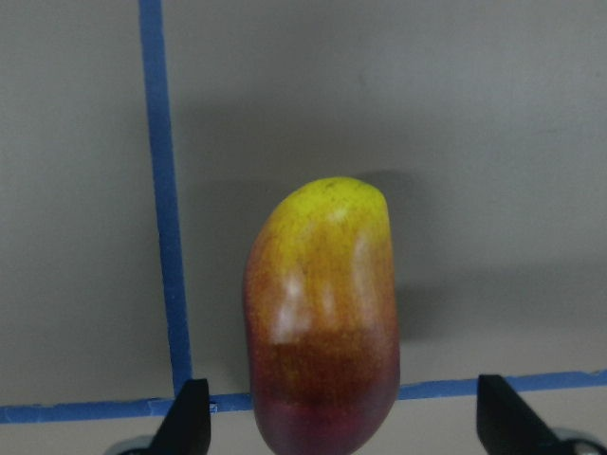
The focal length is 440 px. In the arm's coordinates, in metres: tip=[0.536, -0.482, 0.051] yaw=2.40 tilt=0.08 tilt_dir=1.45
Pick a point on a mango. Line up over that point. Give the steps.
Mango: pixel (321, 319)
Going straight down, the gripper lands at: (340, 386)
Error right in the picture ≈ -0.007 m
Error up in the picture ≈ 0.026 m
Picture right, in the arm's axes = (cos(yaw), sin(yaw)) = (cos(2.40), sin(2.40)) = (-0.737, 0.675)
Picture up, in the arm's axes = (-sin(yaw), cos(yaw)) = (-0.675, -0.737)
Move = error right × picture right + error up × picture up = -0.007 × (-0.737, 0.675) + 0.026 × (-0.675, -0.737) = (-0.012, -0.024) m
Goal = tip + move = (0.536, -0.482) + (-0.012, -0.024) = (0.524, -0.506) m
Distance to move = √((-0.012)² + (-0.024)²) = 0.027 m
Lined up before moving (within 0.02 m)? 0.027 ≥ 0.02, so no
